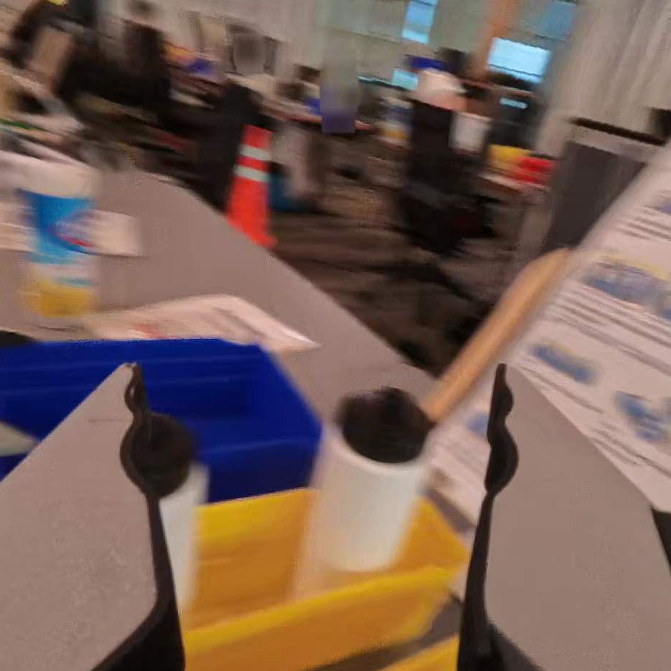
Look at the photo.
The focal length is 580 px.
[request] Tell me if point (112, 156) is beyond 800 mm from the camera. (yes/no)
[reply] yes
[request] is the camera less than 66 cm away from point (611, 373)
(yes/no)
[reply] yes
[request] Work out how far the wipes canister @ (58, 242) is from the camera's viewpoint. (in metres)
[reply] around 0.79 m
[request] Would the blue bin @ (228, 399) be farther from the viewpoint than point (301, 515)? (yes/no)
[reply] yes
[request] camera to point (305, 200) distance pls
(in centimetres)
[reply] around 498 cm
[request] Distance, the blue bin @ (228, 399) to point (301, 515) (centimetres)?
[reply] around 27 cm
